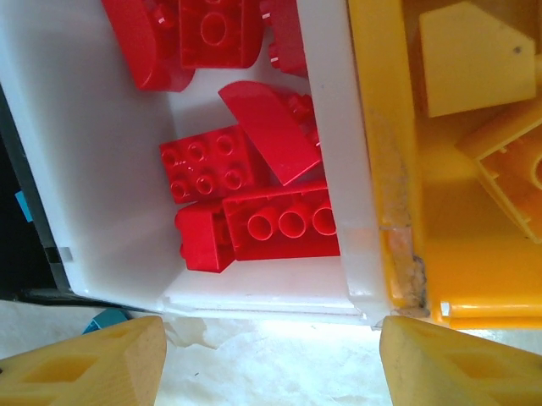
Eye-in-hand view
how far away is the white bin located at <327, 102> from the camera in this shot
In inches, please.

around 3.0 inches

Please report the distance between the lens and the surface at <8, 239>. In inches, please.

around 8.7 inches

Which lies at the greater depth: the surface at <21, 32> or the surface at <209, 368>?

the surface at <209, 368>

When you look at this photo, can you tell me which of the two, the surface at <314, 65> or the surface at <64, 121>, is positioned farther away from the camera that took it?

the surface at <64, 121>

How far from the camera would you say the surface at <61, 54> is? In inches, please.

around 5.0 inches

